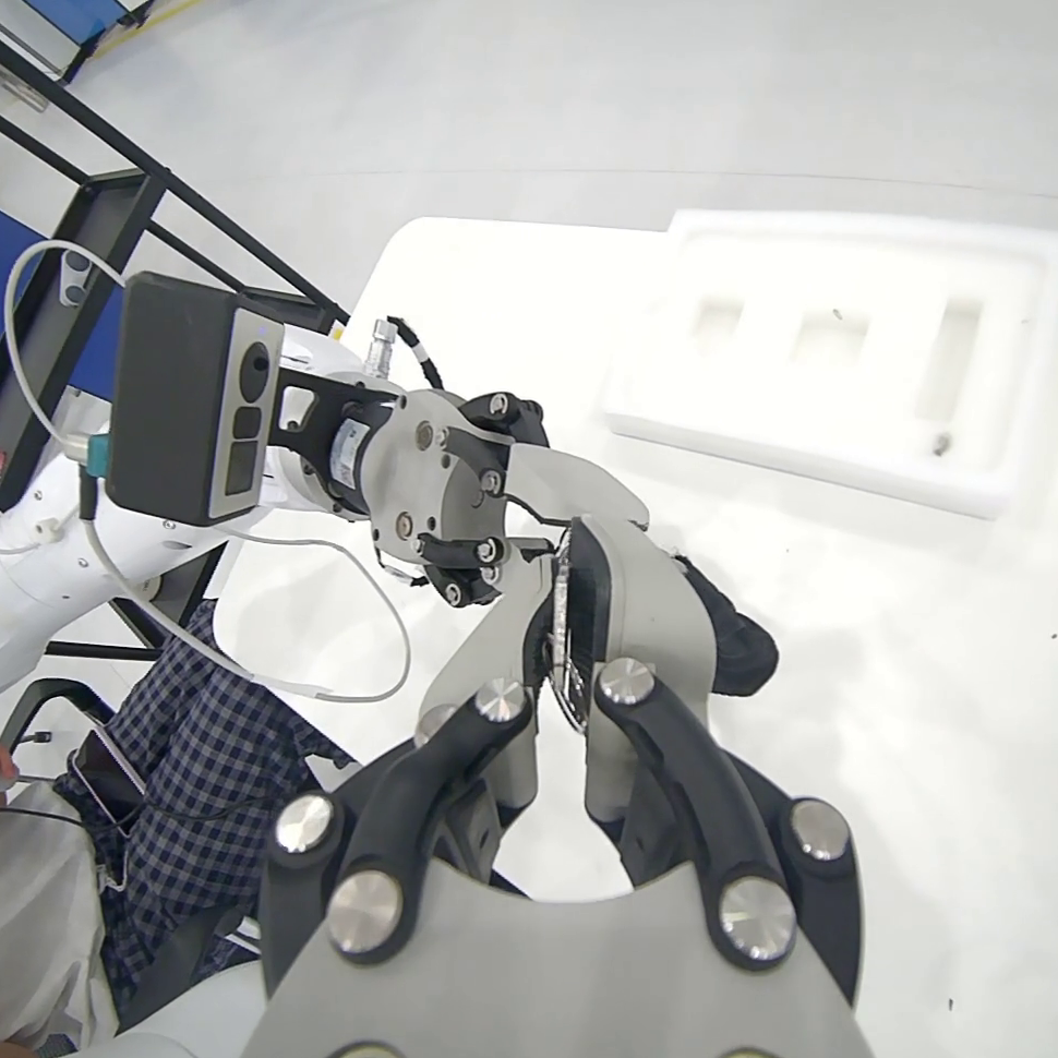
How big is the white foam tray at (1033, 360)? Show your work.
Real size ≈ 28.6 cm
Edges: (667, 294), (1038, 380)
Size in the image = sqrt((1038 - 667)^2 + (380 - 294)^2) = 381 px
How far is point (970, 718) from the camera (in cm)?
33.0
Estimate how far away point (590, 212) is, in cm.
135.0
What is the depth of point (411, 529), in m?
0.223
